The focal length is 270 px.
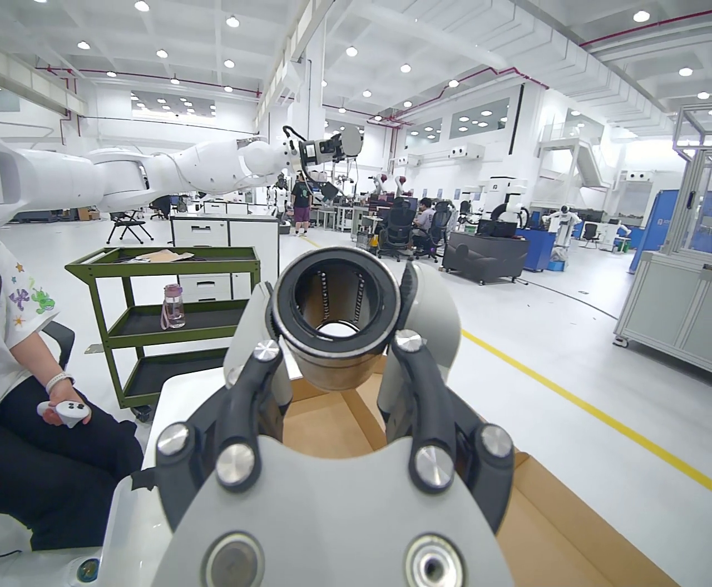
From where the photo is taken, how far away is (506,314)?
2489 millimetres

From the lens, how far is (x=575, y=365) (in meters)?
1.724

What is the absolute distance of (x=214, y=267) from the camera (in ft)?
3.633

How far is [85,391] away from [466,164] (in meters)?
6.814

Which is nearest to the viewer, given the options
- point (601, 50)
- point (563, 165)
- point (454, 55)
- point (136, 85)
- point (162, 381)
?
point (162, 381)

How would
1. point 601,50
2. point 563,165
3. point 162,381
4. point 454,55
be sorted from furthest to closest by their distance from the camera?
point 563,165
point 454,55
point 601,50
point 162,381

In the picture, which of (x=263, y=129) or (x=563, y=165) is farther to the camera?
(x=263, y=129)

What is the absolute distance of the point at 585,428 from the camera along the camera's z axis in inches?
48.01

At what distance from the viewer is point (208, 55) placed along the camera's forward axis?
488.3cm

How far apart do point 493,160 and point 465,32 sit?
2730mm

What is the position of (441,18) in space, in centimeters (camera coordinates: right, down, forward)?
(115.8, -315.9, 294.0)

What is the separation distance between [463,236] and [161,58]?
6555mm

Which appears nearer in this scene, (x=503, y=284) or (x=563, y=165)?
(x=503, y=284)

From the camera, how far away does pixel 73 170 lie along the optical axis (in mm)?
410

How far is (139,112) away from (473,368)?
8.626 m

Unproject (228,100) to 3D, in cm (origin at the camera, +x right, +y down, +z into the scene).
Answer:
(-291.4, -451.6, 640.1)

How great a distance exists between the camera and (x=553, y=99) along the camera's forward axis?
4.308m

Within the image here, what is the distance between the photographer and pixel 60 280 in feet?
8.821

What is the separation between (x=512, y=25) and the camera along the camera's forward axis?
2.813 meters

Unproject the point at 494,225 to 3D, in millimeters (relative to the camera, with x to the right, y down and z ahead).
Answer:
(1851, -708, 3232)

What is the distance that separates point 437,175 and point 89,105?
27.127 ft

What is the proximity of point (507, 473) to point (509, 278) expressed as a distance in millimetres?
4183
